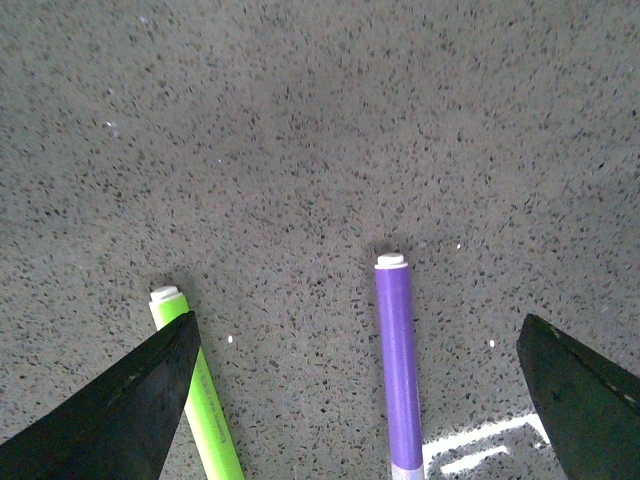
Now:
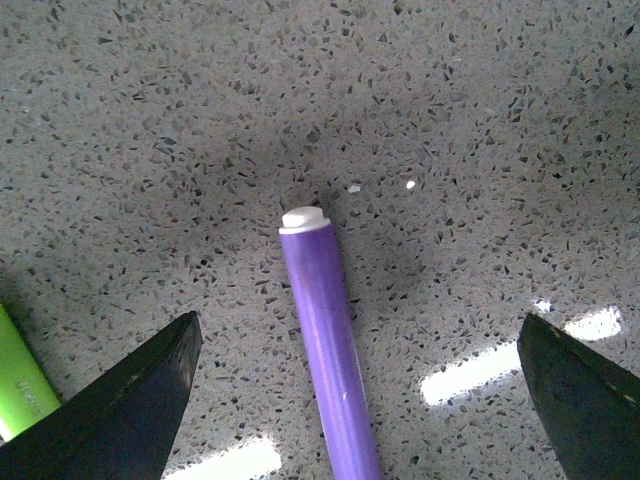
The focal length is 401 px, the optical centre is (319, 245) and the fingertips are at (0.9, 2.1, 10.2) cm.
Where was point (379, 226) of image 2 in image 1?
[436, 271]
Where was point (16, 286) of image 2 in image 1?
[193, 284]
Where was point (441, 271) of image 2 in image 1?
[474, 306]
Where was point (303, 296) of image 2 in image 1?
[387, 309]
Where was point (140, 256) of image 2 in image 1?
[278, 274]
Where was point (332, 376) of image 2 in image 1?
[400, 366]
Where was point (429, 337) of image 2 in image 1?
[463, 351]
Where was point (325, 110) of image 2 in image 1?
[409, 194]
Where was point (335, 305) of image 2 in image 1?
[408, 317]
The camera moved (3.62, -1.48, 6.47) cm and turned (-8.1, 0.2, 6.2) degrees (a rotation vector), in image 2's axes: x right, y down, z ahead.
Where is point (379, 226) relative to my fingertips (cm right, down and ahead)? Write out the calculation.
In image 1: (436, 271)
Lens distortion: small
With the camera's turn undone = (436, 271) rotated by (8.1, -0.2, -6.2) degrees = (434, 202)
Parallax in x = 434 - 379 = 55 px
Pixels from centre = 434 - 319 = 115 px
Depth = (focal length × move right - pixels from centre × move ahead) / parallax = (401 × 3.62 - 115 × 6.47) / 55 = (1451.62 - 744.05) / 55 = 707.57 / 55 = 12.9 cm
Right of the camera = (x - centre x) × depth / focal length = (379 - 319) × 12.9 / 401 = 1.9 cm
Down from the camera = (y - centre y) × depth / focal length = (226 - 245) × 12.9 / 401 = -0.6 cm
Offset = (right, down, depth) - fingertips = (1.9, -0.6, 12.9) - (0.9, 2.1, 10.2) = (1.0, -2.7, 2.7) cm
Between the fingers? no
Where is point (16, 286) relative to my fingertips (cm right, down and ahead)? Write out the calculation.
In image 1: (193, 284)
Lens distortion: small
With the camera's turn undone = (193, 284) rotated by (8.1, -0.2, -6.2) degrees = (194, 241)
Parallax in x = 194 - 16 = 178 px
Pixels from centre = 194 - 319 = -125 px
Depth = (focal length × move right - pixels from centre × move ahead) / parallax = (401 × 3.62 - (-125) × 6.47) / 178 = (1451.62 - (-808.75)) / 178 = 2260.37 / 178 = 12.7 cm
Right of the camera = (x - centre x) × depth / focal length = (16 - 319) × 12.7 / 401 = -9.6 cm
Down from the camera = (y - centre y) × depth / focal length = (286 - 245) × 12.7 / 401 = 1.3 cm
Offset = (right, down, depth) - fingertips = (-9.6, 1.3, 12.7) - (0.9, 2.1, 10.2) = (-10.5, -0.8, 2.5) cm
Between the fingers? no
